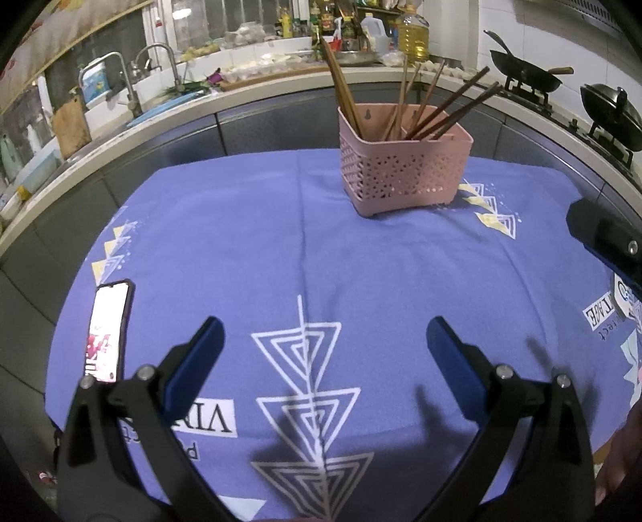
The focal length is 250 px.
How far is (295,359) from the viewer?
200mm

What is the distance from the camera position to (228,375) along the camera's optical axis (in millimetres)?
190

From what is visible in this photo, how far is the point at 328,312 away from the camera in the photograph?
0.749 feet

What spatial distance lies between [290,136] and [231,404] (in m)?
0.71

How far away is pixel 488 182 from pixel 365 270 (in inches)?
12.62

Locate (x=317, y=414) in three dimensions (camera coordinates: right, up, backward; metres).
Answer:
(-0.006, -0.129, -0.170)

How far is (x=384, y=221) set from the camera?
304mm

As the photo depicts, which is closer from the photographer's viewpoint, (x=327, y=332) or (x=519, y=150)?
(x=327, y=332)

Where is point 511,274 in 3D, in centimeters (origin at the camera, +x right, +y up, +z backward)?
(22.9, -2.4, -24.0)

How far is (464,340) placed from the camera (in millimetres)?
200

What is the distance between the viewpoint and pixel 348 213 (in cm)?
31.6

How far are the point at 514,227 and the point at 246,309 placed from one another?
378 mm

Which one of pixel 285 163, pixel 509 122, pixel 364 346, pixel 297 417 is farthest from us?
pixel 509 122

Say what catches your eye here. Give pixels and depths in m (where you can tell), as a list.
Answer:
- pink perforated utensil basket [405, 169]: 0.265 m
- lit phone [106, 331]
- kitchen counter [123, 136]
- blue tablecloth [281, 249]: 0.280 m

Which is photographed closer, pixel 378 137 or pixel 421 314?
pixel 421 314

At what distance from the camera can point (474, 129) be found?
2.107 ft

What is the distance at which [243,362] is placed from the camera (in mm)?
199

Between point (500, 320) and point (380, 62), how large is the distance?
107.9cm
